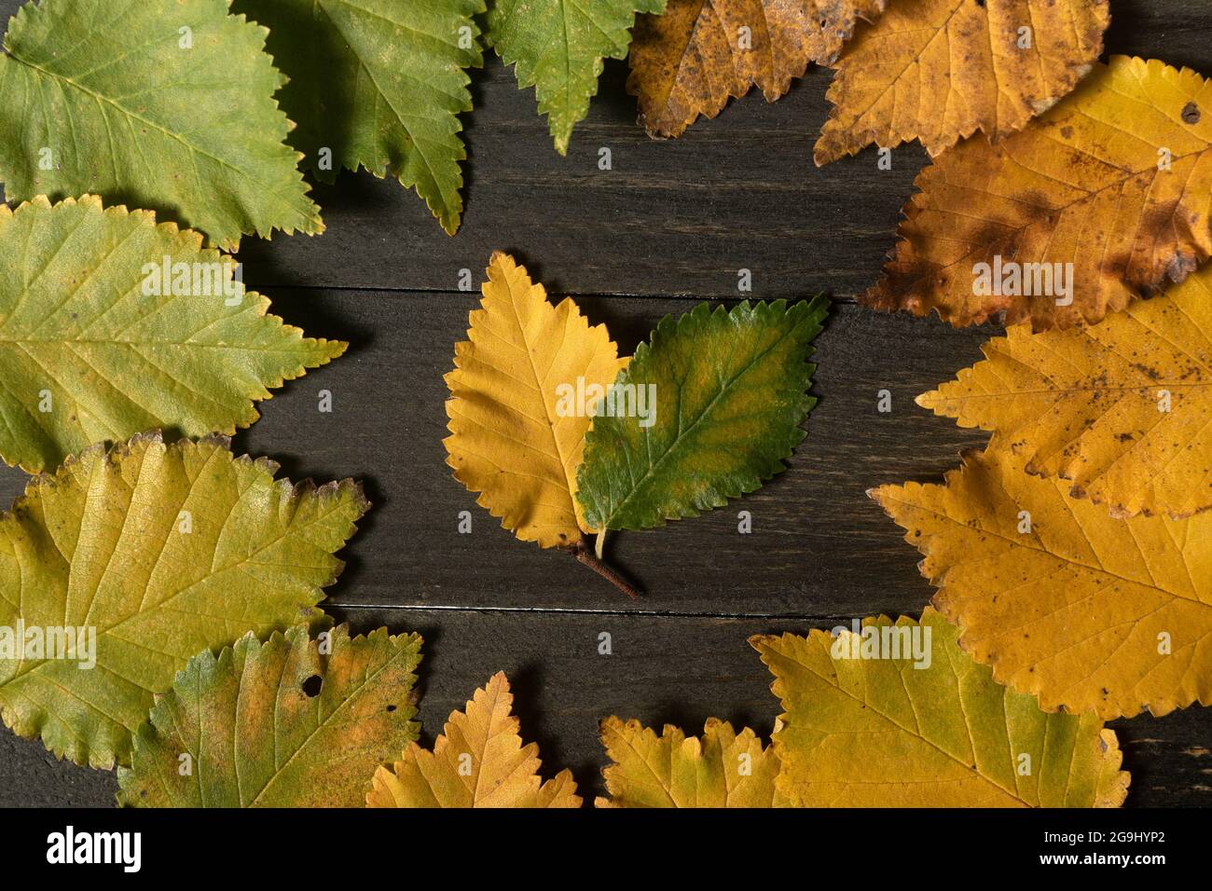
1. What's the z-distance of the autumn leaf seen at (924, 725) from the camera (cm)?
22.7 centimetres
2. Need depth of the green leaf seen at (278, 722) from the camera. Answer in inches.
9.1 inches
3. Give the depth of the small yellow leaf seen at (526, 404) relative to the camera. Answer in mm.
229 millimetres
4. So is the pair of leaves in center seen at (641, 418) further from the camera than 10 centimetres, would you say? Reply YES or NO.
YES
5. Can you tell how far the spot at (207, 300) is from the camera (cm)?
22.4 centimetres
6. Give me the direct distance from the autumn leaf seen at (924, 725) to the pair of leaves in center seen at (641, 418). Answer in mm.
75 millimetres
